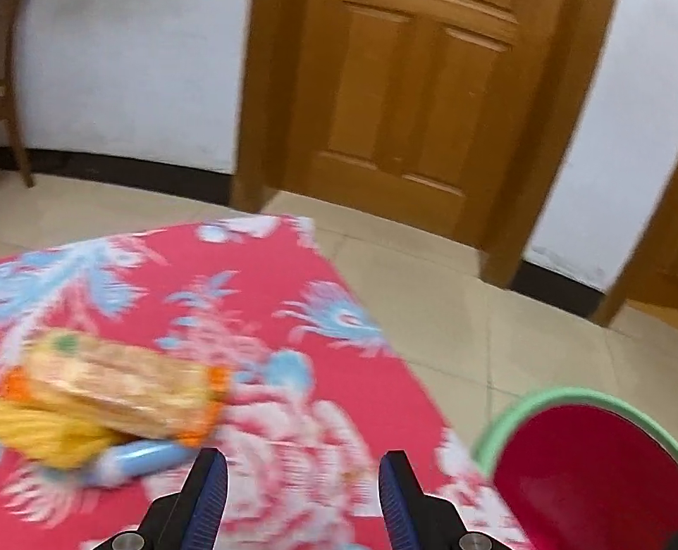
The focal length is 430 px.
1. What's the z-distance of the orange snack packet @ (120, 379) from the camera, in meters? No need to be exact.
It's roughly 0.17 metres from the lens.
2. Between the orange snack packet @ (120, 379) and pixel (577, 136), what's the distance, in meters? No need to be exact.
It's about 1.29 metres.
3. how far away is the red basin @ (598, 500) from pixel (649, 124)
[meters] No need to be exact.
Somewhere around 1.15 metres.
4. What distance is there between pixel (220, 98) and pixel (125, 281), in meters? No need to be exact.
It comes to 1.18 metres.
